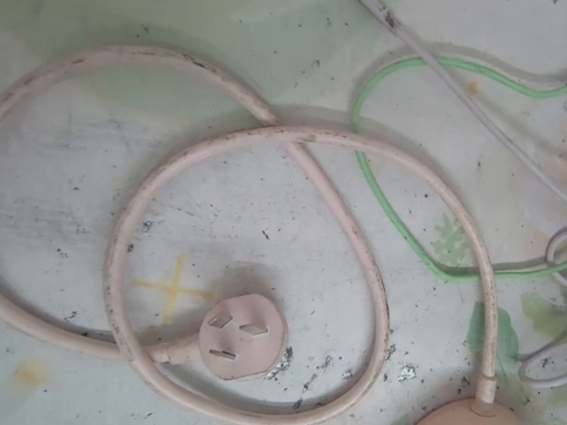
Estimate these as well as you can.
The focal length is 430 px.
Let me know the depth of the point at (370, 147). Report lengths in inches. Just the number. 8.1
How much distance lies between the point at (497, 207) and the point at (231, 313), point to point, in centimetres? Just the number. 14.9
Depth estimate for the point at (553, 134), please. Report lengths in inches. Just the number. 8.7
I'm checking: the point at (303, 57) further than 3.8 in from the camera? Yes.
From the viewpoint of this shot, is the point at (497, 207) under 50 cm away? Yes.
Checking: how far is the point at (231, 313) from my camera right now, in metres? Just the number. 0.205
